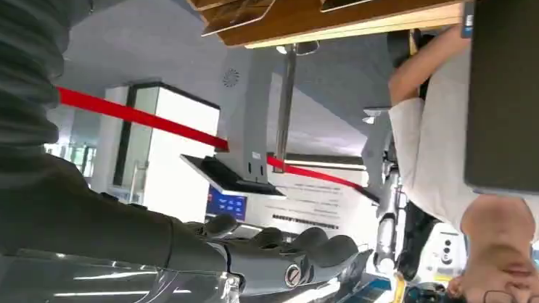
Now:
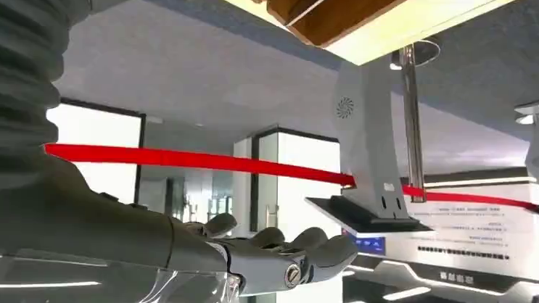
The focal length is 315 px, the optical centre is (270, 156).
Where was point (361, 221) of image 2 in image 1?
[228, 180]
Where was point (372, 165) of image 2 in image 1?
[246, 134]
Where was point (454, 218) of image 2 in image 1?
[305, 193]
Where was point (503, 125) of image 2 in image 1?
[353, 120]
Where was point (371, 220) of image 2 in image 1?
[237, 181]
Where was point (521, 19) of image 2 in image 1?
[378, 39]
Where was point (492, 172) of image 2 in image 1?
[339, 158]
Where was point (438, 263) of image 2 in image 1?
[286, 229]
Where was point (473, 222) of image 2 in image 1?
[319, 197]
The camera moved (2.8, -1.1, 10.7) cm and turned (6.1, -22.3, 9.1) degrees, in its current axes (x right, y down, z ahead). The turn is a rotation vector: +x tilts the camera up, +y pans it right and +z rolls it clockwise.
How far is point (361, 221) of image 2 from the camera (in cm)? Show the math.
Same point in image 1: (228, 180)
Lens distortion: small
Corrected for the turn = (228, 180) rotated by (-6.1, 22.3, -9.1) degrees = (360, 212)
Parallax in y = 212 - 221 = -9 px, too small to triangulate
Depth by eye: about 114.1 cm
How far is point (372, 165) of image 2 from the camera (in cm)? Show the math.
Same point in image 1: (246, 134)
Lens distortion: small
Corrected for the turn = (246, 134) rotated by (-6.1, 22.3, -9.1) degrees = (371, 162)
Parallax in y = 162 - 165 = -3 px, too small to triangulate
Depth by eye: about 123.6 cm
